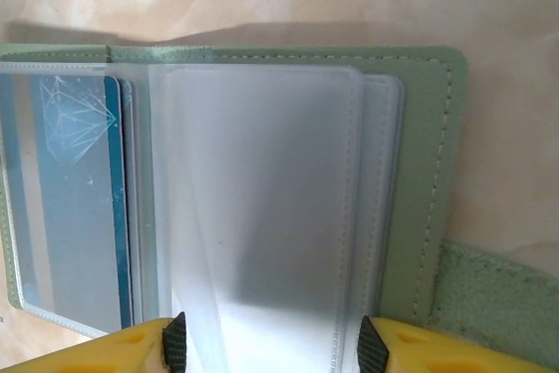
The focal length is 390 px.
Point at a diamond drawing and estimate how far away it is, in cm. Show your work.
Pixel: (77, 117)
Opposite edges: (74, 77), (84, 154)
Span in pixels = sqrt((84 - 74)^2 + (154 - 77)^2) = 78 px
Real span ≈ 2.3 cm
Distance = focal length * real span / span in pixels = 390 * 2.3 / 78 = 11.5 cm
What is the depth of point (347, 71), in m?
0.09
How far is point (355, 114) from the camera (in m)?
0.09
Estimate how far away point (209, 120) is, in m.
0.10
